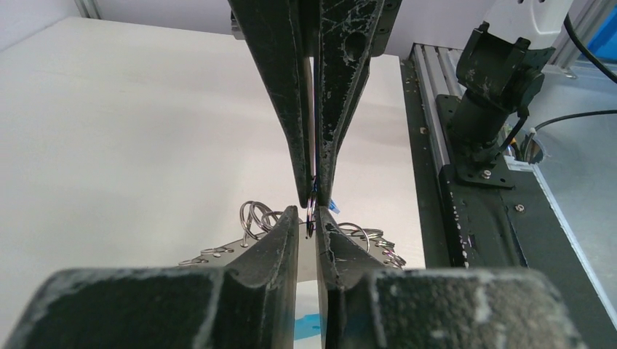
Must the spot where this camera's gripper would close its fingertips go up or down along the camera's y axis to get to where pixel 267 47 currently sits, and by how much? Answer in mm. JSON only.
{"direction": "up", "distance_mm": 61}

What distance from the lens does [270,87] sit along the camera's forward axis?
115mm

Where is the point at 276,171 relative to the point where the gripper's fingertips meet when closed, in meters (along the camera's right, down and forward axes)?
(-0.041, -0.024, 0.234)

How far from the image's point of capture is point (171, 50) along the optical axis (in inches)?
23.02

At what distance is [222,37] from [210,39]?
25mm

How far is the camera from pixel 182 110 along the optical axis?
1.510 ft

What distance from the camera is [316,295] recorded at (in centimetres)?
28.1

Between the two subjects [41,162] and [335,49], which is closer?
[335,49]

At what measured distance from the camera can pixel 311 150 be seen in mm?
132

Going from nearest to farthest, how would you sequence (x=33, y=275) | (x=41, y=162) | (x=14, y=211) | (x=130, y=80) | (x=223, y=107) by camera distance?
(x=33, y=275) < (x=14, y=211) < (x=41, y=162) < (x=223, y=107) < (x=130, y=80)

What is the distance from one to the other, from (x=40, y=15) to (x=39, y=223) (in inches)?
20.69

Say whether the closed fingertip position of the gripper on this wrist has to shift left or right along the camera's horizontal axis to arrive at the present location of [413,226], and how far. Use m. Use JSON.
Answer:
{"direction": "right", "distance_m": 0.114}

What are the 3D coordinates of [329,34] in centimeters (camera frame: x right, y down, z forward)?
(0.6, -4.6, 10.1)

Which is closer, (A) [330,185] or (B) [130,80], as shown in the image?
(A) [330,185]

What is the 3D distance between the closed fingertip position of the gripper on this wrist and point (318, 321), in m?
0.155

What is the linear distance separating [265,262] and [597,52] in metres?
0.911

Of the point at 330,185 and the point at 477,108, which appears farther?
the point at 477,108

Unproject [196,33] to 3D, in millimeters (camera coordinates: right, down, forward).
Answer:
(-237, -298, 645)

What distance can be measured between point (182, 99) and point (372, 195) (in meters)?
0.322

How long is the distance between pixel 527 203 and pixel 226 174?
0.360 m

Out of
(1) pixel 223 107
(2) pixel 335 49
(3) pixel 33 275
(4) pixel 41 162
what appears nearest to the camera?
(2) pixel 335 49

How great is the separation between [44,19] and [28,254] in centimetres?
56.2

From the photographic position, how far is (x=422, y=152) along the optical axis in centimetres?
44.5

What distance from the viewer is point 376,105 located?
19.77 inches

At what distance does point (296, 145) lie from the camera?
12.9 cm

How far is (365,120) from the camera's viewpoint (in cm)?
47.2

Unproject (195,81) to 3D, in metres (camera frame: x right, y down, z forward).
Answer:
(-0.191, -0.157, 0.516)
